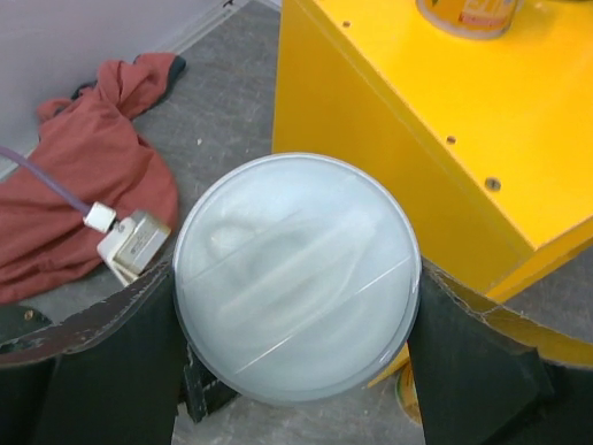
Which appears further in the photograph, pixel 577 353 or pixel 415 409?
pixel 415 409

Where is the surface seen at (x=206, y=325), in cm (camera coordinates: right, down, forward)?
(-2.4, 2.7, 11.9)

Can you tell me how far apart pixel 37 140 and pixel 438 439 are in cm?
75.4

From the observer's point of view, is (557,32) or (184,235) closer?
(184,235)

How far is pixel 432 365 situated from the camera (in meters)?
0.11

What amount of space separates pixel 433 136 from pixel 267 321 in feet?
0.52

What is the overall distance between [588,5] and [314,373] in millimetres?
339

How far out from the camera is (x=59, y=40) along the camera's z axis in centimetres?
63.5

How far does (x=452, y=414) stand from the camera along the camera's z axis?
93 millimetres

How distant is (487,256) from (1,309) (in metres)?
0.27

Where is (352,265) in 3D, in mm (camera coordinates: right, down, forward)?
(15, 11, 120)

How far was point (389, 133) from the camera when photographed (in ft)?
0.88

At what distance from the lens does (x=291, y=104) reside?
0.38m

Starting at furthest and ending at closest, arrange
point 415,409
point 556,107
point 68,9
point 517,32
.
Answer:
point 68,9, point 415,409, point 517,32, point 556,107

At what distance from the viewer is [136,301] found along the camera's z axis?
0.328ft

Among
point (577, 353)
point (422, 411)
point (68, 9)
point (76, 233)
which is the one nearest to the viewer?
point (577, 353)

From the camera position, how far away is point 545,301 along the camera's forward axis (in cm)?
57.3

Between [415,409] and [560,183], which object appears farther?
[415,409]

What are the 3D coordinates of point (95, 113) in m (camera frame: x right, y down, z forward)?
(-0.241, -0.131, 0.539)

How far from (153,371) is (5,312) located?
212mm

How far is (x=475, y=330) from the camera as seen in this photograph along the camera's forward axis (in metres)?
0.08

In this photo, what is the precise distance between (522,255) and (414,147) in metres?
0.08

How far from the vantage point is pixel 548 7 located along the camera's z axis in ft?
0.99
